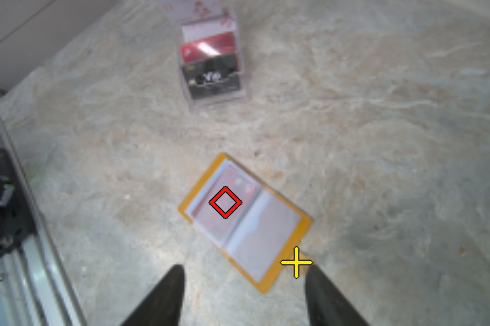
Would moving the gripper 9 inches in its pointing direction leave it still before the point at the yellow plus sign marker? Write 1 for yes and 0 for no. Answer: 0
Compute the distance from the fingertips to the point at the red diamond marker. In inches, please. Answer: ~7.2 inches
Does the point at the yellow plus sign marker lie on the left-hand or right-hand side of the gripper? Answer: Right
